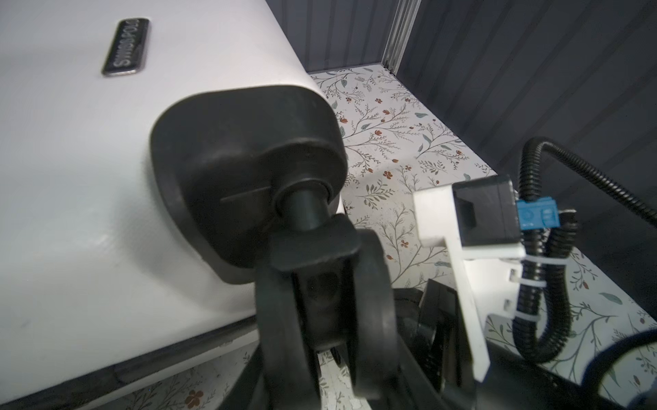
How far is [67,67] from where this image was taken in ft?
0.332

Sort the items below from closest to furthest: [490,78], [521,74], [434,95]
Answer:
[521,74] → [490,78] → [434,95]

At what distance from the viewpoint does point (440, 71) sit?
56.0 cm

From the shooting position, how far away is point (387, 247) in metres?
0.329

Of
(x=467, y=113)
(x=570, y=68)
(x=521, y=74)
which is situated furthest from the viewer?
(x=467, y=113)

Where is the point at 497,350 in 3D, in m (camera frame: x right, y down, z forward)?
(0.095, 0.077, 0.130)

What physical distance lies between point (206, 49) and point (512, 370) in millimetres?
216

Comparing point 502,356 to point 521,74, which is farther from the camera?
point 521,74

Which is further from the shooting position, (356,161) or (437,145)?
(437,145)

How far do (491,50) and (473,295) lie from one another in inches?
20.65

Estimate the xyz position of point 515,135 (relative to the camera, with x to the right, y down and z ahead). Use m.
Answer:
(0.372, -0.130, 0.458)

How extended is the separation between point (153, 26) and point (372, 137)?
15.01 inches

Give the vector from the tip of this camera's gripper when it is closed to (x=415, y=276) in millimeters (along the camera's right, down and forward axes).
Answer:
(117, 39, 217)

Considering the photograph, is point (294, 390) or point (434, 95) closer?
point (294, 390)

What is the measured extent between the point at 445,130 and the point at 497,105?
0.105 m

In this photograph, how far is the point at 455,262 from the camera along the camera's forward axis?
118 mm

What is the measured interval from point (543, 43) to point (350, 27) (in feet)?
1.256

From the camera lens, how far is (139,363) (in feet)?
0.336

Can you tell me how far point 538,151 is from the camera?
12.8 cm

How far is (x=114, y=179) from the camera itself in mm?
78

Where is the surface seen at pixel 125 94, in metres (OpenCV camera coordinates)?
(-0.081, -0.041, 0.091)

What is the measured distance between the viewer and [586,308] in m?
0.314

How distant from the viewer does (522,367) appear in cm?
12.3

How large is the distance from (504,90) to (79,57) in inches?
23.36

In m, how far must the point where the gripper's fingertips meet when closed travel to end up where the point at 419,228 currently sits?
0.071

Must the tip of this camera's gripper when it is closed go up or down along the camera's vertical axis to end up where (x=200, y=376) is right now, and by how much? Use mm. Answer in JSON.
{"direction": "down", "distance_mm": 107}

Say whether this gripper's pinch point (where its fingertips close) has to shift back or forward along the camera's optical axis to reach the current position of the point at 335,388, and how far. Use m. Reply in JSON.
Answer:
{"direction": "back", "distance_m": 0.031}
